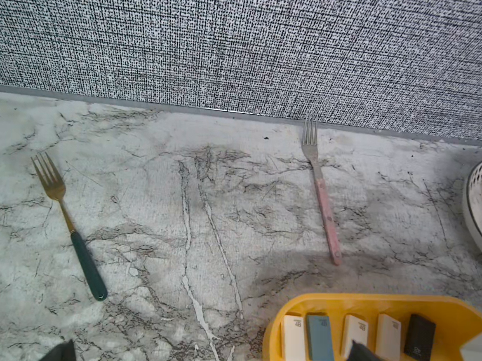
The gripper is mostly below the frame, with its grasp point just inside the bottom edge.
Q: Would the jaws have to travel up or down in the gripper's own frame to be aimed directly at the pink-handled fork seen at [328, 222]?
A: Down
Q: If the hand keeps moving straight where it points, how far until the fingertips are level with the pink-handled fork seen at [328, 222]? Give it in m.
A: Approximately 0.252 m
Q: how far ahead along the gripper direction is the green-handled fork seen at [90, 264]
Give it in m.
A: Approximately 0.186 m
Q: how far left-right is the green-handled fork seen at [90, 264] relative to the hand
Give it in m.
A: Left by 0.128 m
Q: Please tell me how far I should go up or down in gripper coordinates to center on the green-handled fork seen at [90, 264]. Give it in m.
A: Down by 0.114 m
